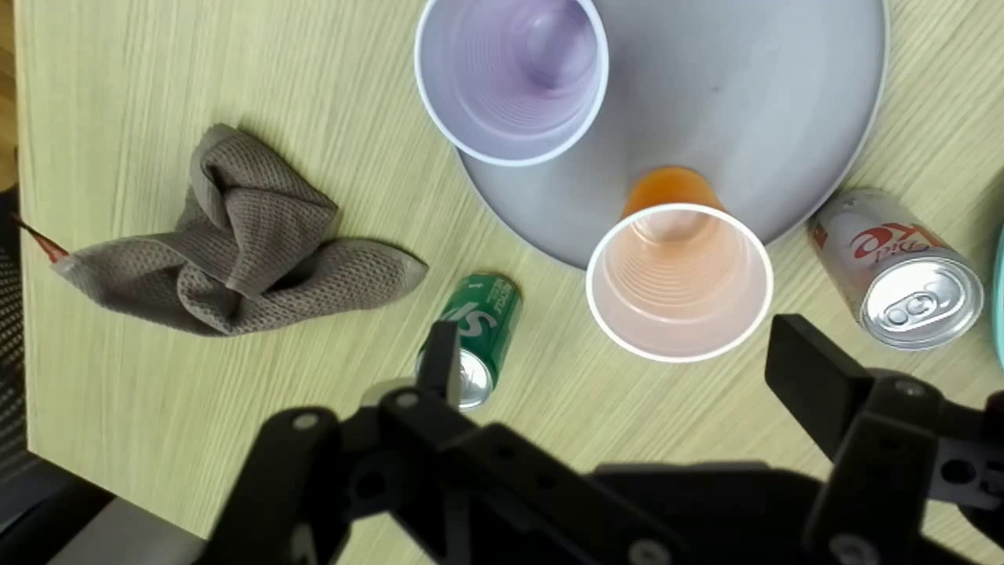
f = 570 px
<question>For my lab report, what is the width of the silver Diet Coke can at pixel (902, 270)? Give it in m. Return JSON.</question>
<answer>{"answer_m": 0.058}</answer>
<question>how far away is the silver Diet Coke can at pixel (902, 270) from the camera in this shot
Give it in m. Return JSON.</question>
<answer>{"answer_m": 0.285}</answer>
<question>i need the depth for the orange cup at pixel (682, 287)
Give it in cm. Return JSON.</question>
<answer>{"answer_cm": 36.2}</answer>
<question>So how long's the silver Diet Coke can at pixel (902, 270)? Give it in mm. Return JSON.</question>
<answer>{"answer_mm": 108}</answer>
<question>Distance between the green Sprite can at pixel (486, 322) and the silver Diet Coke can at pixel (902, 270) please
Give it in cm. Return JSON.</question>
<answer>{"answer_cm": 24.0}</answer>
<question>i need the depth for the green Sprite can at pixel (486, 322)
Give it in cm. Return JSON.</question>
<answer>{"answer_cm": 39.4}</answer>
